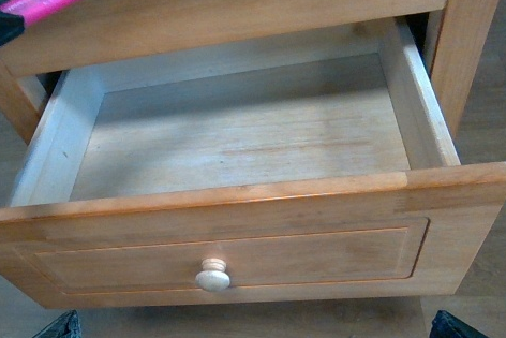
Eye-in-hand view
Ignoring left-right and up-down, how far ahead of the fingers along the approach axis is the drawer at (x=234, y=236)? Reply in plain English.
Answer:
167mm forward.
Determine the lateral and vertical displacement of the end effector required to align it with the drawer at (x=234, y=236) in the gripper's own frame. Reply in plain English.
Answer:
It's 5mm right and 79mm down in the gripper's frame.
